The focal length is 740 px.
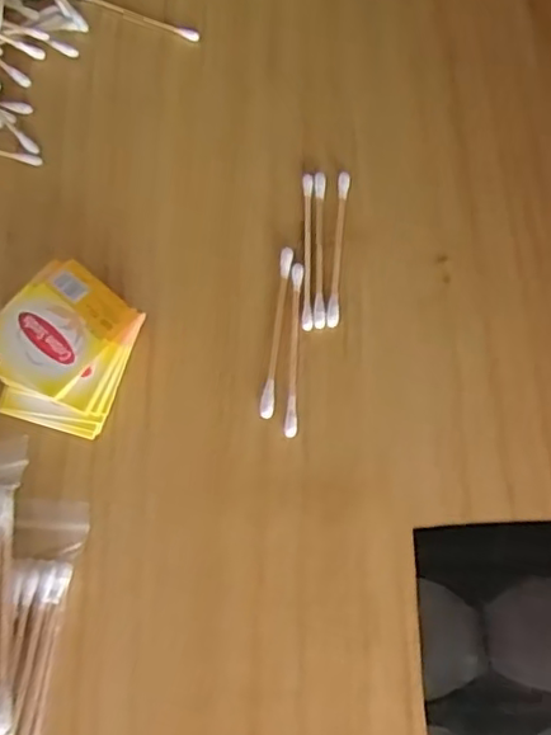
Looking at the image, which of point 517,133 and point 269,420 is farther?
point 517,133

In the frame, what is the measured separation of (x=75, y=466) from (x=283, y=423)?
7.9 centimetres

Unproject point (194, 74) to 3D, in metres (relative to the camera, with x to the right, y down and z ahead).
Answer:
(-0.038, -0.139, 0.344)

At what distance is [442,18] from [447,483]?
0.230m

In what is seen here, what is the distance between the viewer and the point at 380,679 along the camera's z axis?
25.4 cm

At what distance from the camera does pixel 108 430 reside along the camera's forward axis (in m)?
0.288

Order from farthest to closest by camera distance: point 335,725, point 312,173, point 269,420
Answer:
point 312,173 → point 269,420 → point 335,725

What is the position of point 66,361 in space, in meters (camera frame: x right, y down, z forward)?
(-0.076, -0.003, 0.277)

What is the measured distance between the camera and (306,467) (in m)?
0.278

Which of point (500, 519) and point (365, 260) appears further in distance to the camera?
point (365, 260)

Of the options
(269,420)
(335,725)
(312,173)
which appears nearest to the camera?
(335,725)

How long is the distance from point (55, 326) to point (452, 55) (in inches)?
8.76

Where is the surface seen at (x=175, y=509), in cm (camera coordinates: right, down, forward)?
(-3.6, 5.2, 27.8)

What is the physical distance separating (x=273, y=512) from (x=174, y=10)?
24.6cm

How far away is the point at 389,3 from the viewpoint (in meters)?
0.356

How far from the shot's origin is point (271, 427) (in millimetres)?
283

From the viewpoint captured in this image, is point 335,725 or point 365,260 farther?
point 365,260

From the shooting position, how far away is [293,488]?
0.276 meters

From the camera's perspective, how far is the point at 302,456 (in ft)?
0.915

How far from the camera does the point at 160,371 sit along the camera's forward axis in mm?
293

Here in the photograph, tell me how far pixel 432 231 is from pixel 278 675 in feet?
0.591

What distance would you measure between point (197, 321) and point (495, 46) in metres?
0.198

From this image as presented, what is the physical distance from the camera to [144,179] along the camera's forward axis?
324mm
